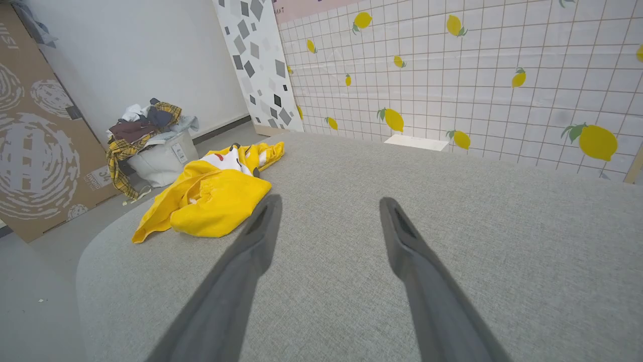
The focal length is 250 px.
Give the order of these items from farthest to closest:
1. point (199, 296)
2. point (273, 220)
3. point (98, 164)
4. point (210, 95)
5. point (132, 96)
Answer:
1. point (210, 95)
2. point (132, 96)
3. point (98, 164)
4. point (273, 220)
5. point (199, 296)

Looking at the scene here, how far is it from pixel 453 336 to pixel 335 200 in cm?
26.4

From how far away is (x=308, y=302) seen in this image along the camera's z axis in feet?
0.70

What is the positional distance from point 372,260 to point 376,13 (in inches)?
34.57

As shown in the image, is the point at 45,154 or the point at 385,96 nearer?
the point at 385,96

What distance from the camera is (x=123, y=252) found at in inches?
14.04

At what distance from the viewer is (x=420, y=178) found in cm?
33.5

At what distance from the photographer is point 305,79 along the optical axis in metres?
1.20

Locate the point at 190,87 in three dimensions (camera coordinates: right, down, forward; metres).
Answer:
(-0.979, -0.678, 1.824)

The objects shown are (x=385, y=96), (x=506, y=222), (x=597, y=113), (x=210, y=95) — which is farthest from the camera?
(x=210, y=95)

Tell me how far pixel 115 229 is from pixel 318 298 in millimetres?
427

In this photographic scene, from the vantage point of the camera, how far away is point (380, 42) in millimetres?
868

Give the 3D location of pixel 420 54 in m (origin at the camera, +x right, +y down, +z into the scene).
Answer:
(0.321, -0.404, 0.800)

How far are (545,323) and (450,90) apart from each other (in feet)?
2.57

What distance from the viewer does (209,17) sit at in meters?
1.76

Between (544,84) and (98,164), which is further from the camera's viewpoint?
(98,164)

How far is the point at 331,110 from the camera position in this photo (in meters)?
1.19

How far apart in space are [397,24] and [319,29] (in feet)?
1.13

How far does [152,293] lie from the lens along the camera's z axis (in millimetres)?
274

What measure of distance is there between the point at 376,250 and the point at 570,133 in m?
0.75

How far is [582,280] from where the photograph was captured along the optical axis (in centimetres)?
17.9

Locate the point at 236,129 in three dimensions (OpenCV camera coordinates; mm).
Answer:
(-717, -418, 2089)
